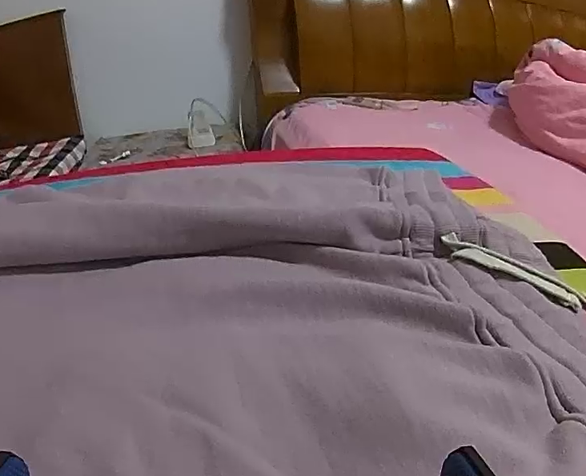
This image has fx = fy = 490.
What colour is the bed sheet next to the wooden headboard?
The bed sheet is pink.
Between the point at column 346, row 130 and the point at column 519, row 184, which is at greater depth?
the point at column 346, row 130
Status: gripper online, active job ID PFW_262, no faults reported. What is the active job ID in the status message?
PFW_262
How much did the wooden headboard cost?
I can't tell the headboard's price from a photo.
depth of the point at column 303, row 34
about 1.46 metres
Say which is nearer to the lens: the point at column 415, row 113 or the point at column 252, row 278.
the point at column 252, row 278
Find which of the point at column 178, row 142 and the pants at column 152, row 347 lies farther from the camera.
the point at column 178, row 142
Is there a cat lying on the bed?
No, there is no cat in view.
